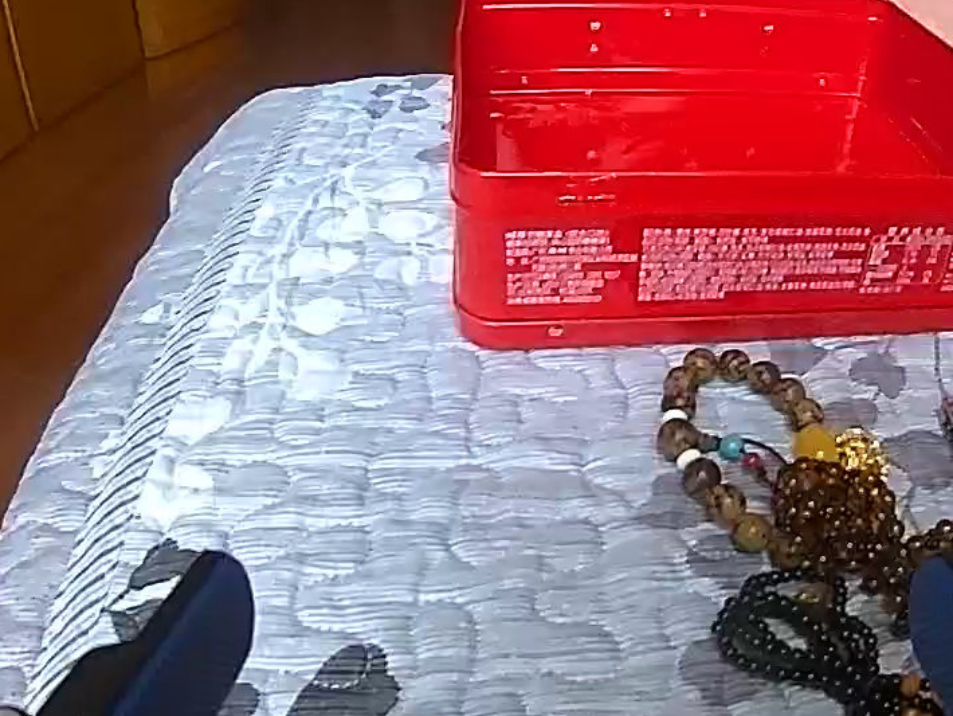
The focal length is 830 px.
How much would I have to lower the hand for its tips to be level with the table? approximately 7.5 centimetres
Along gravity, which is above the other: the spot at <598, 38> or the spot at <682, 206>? the spot at <682, 206>
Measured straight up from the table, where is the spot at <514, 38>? approximately 3.3 centimetres
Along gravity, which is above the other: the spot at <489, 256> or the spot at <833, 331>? the spot at <489, 256>
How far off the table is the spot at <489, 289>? approximately 2.5 centimetres
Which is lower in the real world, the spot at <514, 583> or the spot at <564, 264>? the spot at <514, 583>
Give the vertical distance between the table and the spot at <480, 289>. approximately 2.4 centimetres
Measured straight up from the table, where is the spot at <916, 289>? approximately 2.1 centimetres
